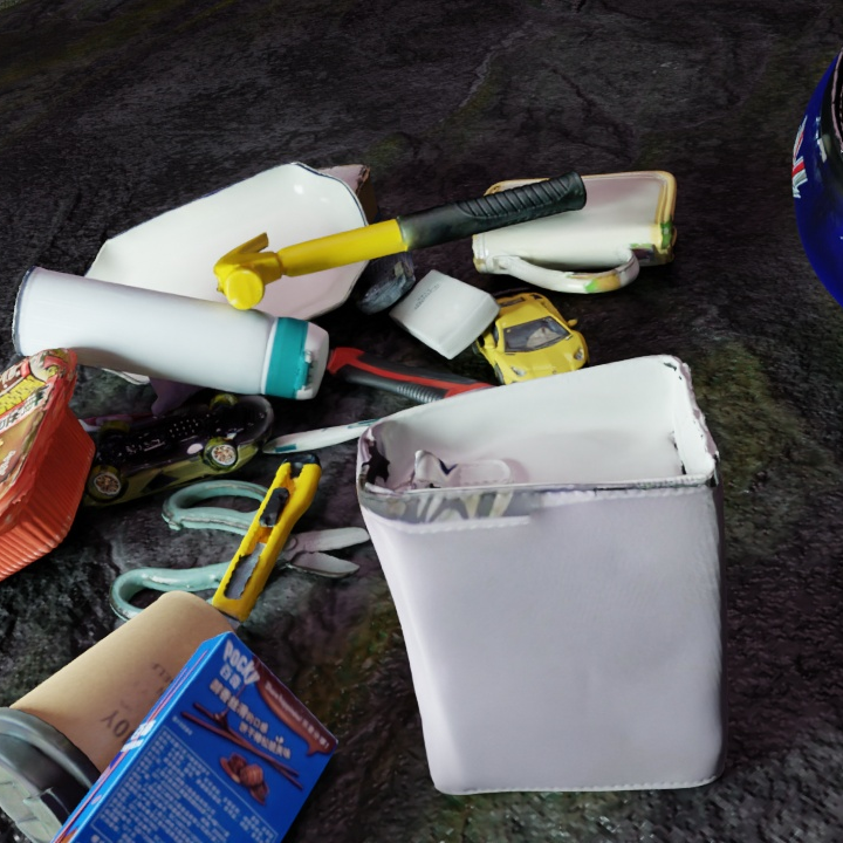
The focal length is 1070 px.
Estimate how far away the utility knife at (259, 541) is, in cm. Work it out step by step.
Opposite edges: (311, 456), (227, 618)
Real span across the view ≈ 11.4 cm
Apparent span = √((311 - 227)² + (618 - 456)²) = 182 px
Depth = focal length · real span / apparent span = 1070 · 11.4 / 182 = 67.0 cm
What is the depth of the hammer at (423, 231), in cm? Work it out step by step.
Opposite edges: (218, 283), (579, 174)
Real span across the view ≈ 29.5 cm
Apparent span = √((579 - 218)² + (283 - 174)²) = 377 px
Depth = focal length · real span / apparent span = 1070 · 29.5 / 377 = 83.7 cm
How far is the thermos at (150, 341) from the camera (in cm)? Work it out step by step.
Opposite edges: (13, 309), (325, 371)
Real span across the view ≈ 23.8 cm
Apparent span = √((325 - 13)² + (371 - 309)²) = 318 px
Depth = focal length · real span / apparent span = 1070 · 23.8 / 318 = 80.1 cm
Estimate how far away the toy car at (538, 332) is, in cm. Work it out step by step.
Opposite edges: (475, 345), (587, 345)
Real span across the view ≈ 8.3 cm
Apparent span = 587 - 475 = 112 px
Depth = focal length · real span / apparent span = 1070 · 8.3 / 112 = 79.3 cm
